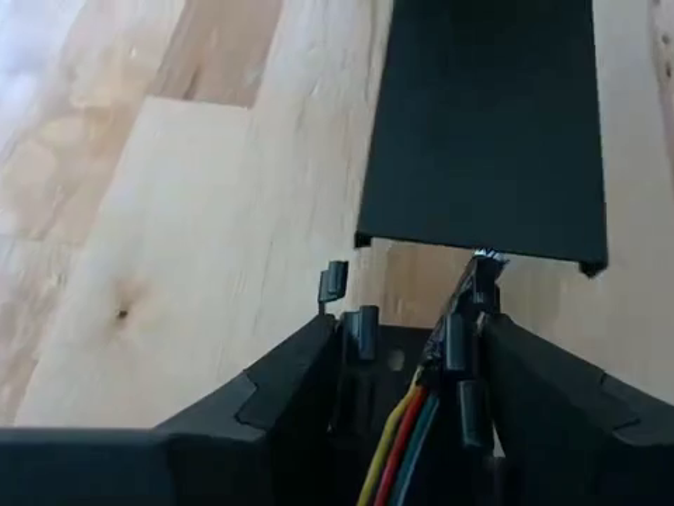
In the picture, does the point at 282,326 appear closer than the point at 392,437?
No

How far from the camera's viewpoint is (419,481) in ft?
0.33

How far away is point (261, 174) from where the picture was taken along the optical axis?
176mm

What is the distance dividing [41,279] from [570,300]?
184 mm

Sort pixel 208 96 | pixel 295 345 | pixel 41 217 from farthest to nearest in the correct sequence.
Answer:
pixel 208 96
pixel 41 217
pixel 295 345

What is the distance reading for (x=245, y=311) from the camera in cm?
15.4

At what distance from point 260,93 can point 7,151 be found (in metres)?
0.10

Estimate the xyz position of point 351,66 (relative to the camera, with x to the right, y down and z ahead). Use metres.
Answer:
(0.007, -0.082, 0.201)

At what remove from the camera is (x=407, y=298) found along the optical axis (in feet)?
0.51

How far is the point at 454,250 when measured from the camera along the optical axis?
16.5 centimetres

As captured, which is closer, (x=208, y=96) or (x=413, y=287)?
(x=413, y=287)

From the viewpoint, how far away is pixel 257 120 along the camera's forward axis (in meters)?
0.19

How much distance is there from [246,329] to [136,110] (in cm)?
10.5

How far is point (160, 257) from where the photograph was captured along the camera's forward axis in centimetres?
16.2

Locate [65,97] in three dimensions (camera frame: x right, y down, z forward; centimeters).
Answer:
(-11.1, -6.3, 19.2)

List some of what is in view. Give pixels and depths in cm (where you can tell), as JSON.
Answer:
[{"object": "flat black lid strip", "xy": [486, 127], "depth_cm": 10.3}, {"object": "cables", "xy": [405, 430]}]

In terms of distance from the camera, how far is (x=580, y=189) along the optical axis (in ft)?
0.32

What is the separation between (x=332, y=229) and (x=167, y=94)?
9.3cm
